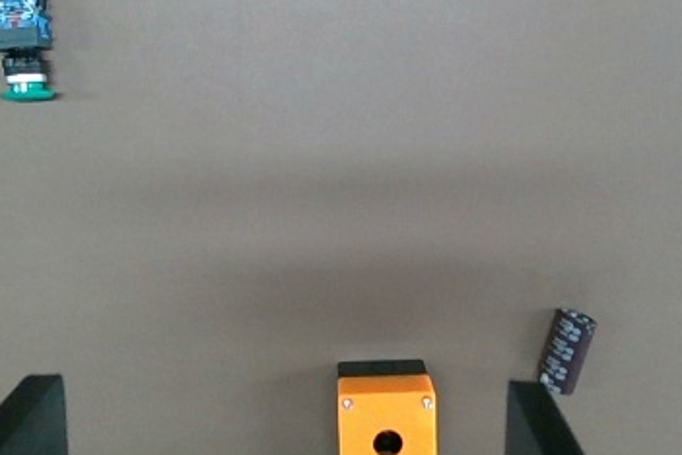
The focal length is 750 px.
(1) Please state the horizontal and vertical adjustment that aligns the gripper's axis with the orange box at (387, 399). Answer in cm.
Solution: right 4.7cm / down 18.6cm
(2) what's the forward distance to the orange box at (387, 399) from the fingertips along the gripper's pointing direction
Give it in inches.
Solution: 14.6in
